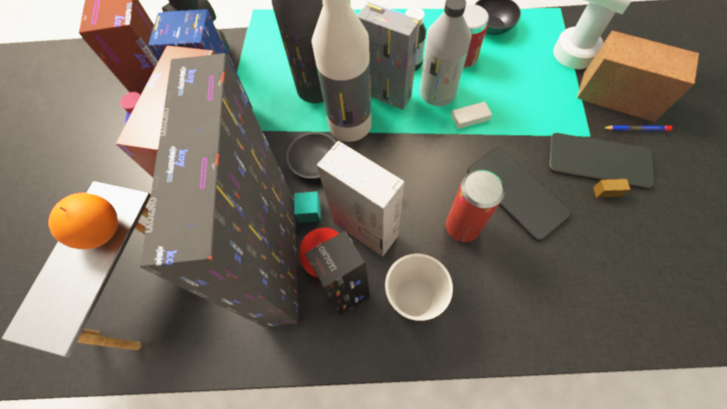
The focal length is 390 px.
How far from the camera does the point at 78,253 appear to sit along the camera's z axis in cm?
46.3

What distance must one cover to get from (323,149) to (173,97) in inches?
13.77

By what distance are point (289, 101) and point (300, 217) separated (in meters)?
0.245

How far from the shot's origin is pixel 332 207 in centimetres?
54.8

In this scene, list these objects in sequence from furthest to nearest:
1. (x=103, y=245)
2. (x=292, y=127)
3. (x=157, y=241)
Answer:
1. (x=292, y=127)
2. (x=103, y=245)
3. (x=157, y=241)

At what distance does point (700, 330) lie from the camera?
525 millimetres

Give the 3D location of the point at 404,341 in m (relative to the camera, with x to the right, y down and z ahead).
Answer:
(0.056, 0.188, 0.534)

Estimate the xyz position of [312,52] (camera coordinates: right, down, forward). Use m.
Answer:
(-0.081, -0.237, 0.604)

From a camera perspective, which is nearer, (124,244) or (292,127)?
(124,244)

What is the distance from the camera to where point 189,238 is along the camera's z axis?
0.892 ft

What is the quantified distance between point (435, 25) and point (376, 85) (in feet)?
0.465

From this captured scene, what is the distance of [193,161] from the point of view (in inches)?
11.75

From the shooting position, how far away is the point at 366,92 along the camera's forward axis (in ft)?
1.925

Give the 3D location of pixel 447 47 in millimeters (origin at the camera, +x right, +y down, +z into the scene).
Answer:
(124, -234, 579)

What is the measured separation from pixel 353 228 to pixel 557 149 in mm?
366

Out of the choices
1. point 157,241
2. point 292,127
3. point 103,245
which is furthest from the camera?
point 292,127

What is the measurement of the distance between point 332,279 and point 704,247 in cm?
56.2

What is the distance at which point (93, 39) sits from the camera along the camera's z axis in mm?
550

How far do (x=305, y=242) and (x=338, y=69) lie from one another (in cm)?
23.9

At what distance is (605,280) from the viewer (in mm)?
558

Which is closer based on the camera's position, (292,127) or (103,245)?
(103,245)

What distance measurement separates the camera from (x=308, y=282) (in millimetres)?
573
